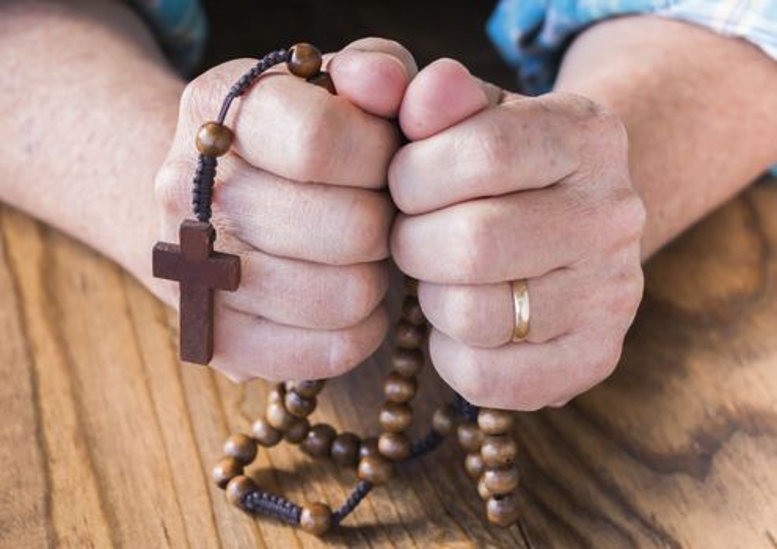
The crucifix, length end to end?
About 4.1 centimetres.
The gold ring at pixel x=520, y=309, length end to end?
About 1.8 centimetres.
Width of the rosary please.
About 10.1 centimetres.
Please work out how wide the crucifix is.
About 2.4 centimetres.
